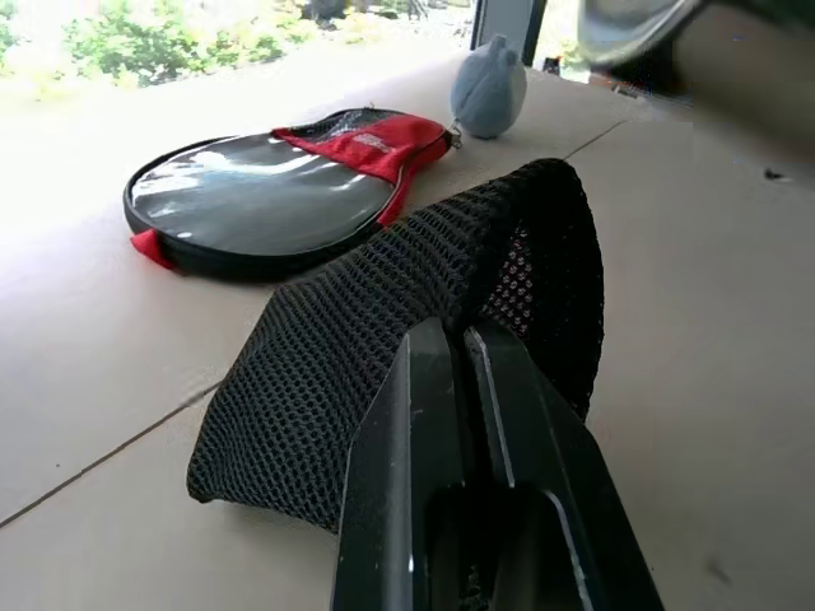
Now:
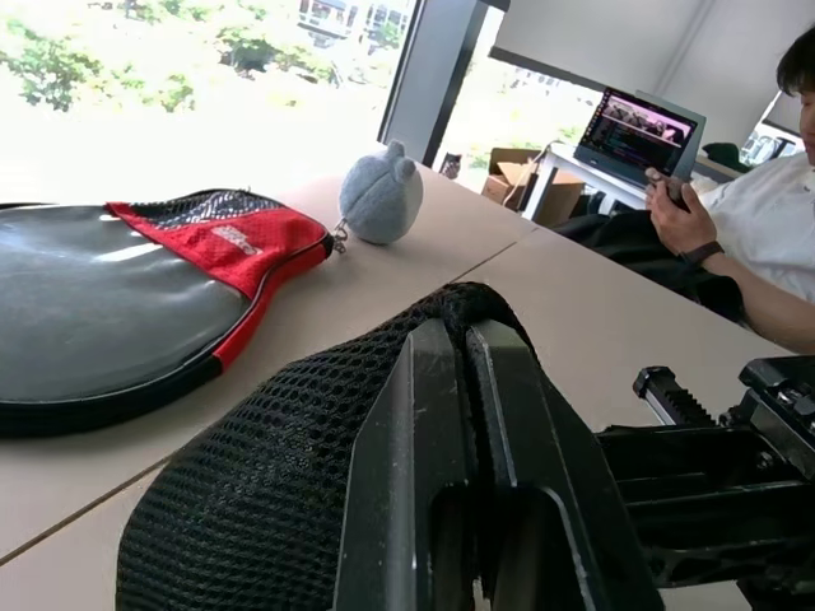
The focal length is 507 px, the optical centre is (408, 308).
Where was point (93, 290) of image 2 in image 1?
[281, 189]
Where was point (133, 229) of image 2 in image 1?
[295, 146]
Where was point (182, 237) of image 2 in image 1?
[332, 146]
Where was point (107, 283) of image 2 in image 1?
[289, 183]
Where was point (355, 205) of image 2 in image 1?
[466, 103]
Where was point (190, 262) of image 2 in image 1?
[343, 163]
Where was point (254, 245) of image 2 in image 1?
[388, 145]
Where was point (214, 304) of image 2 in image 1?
[368, 190]
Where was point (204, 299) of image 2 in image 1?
[359, 188]
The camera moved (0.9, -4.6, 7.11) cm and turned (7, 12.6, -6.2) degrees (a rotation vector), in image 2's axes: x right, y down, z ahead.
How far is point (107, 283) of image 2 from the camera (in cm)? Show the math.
Same point in image 1: (289, 183)
Lens distortion: small
Without the rotation = (289, 183) rotated by (-7, -12.6, 6.2) degrees = (180, 221)
Disparity in x = 180 - 107 = 73 px
Pixels from centre = 180 - 408 = -228 px
Depth = (focal length × move right - pixels from centre × move ahead) / disparity = (507 × 0.9 - (-228) × 7.11) / 73 = (456.3 - (-1621.08)) / 73 = 2077.38 / 73 = 28.5 cm
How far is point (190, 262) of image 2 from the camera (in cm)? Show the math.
Same point in image 1: (343, 163)
Lens distortion: small
Without the rotation = (343, 163) rotated by (-7, -12.6, 6.2) degrees = (242, 210)
Disparity in x = 242 - 190 = 52 px
Pixels from centre = 242 - 408 = -166 px
Depth = (focal length × move right - pixels from centre × move ahead) / disparity = (507 × 0.9 - (-166) × 7.11) / 52 = (456.3 - (-1180.26)) / 52 = 1636.56 / 52 = 31.5 cm
